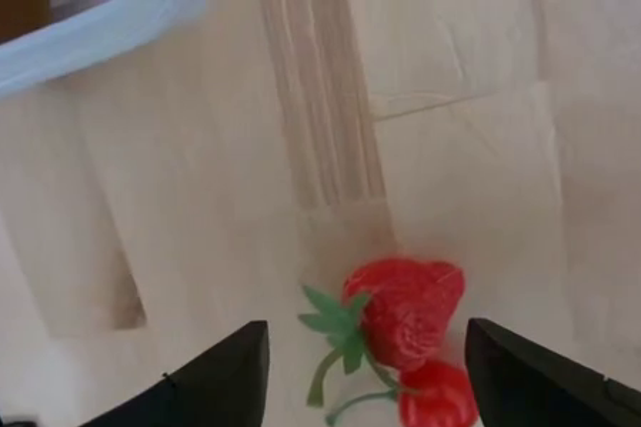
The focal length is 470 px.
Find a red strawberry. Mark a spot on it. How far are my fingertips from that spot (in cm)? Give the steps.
Where the fingertips would meet: at (369, 340), depth: about 10.9 cm
Red strawberry: at (416, 290), depth: about 13.1 cm
Forward = object depth - fingertip depth = 13.1 - 10.9 = 2.2 cm
Right of the fingertips: about 1.5 cm
Down from the fingertips: about -1.0 cm
Distance = sqrt(forward^2 + right^2 + down^2) = sqrt(2.2^2 + 1.5^2 + (-1.0)^2) = 2.8 cm
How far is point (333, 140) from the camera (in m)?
0.143
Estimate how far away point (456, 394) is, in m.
0.138
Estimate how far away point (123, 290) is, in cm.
17.0
